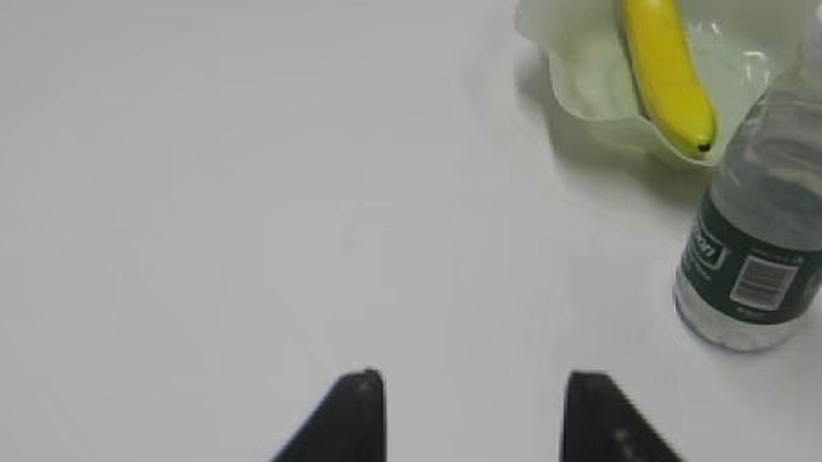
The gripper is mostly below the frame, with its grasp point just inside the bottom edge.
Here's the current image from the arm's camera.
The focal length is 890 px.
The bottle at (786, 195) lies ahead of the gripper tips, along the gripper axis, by 0.23 meters.
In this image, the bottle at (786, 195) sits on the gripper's right.
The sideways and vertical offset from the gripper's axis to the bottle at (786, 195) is 0.13 meters right and 0.05 meters down.
